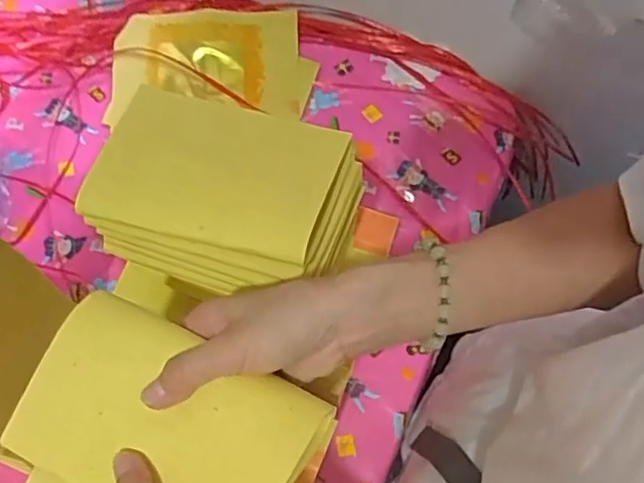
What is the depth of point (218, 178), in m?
0.41
